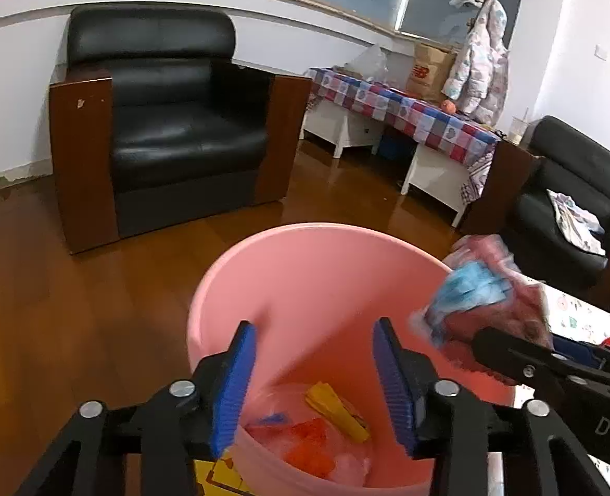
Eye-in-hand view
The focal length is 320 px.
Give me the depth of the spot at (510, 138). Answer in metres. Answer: 1.215 metres
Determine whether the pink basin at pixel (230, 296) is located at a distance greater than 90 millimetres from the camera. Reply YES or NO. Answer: YES
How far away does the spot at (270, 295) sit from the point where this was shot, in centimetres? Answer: 27.1 centimetres
